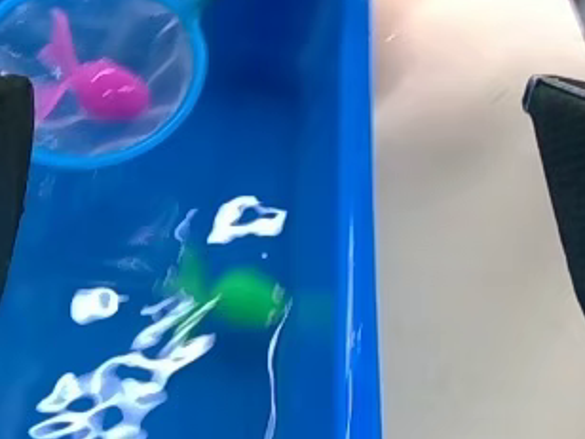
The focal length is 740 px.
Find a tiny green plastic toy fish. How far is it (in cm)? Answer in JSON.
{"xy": [245, 295], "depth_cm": 23.6}
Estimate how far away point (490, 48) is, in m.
0.40
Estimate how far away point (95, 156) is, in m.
0.22
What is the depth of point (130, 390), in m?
0.22
